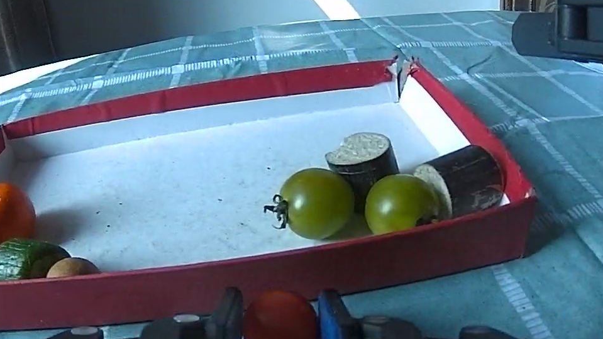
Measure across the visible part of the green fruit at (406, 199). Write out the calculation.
Physical size ≈ 3.3 cm
Edges: (364, 210), (435, 193)
Size in the image = √((435 − 364)² + (210 − 193)²) = 73 px
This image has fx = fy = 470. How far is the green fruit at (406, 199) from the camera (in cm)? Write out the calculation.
Depth = focal length × physical size / size in the image = 470 × 3.3 / 73 = 21.2 cm
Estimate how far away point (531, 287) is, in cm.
18.0
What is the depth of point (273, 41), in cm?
54.1
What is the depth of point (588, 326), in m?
0.154
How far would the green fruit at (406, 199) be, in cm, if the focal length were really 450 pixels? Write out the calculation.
Depth = focal length × physical size / size in the image = 450 × 3.3 / 73 = 20.3 cm
